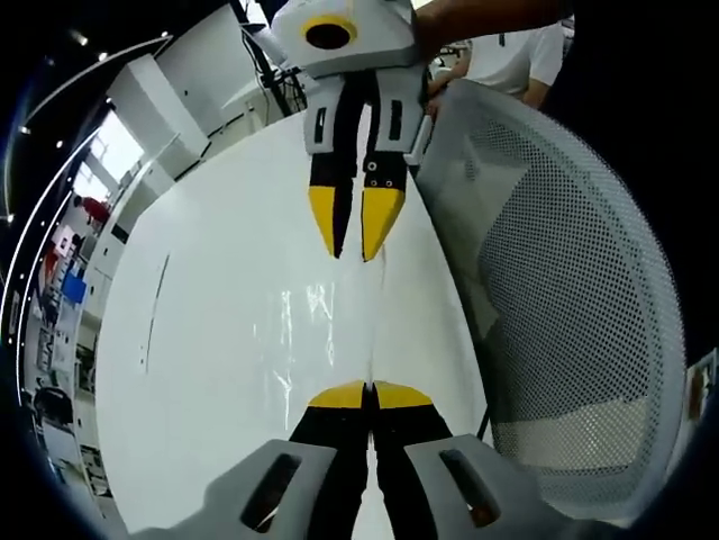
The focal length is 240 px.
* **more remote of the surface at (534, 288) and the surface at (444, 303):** the surface at (444, 303)
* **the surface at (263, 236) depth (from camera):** 36.3 centimeters
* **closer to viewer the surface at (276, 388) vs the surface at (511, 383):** the surface at (511, 383)
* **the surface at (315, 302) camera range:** 28.1 centimeters
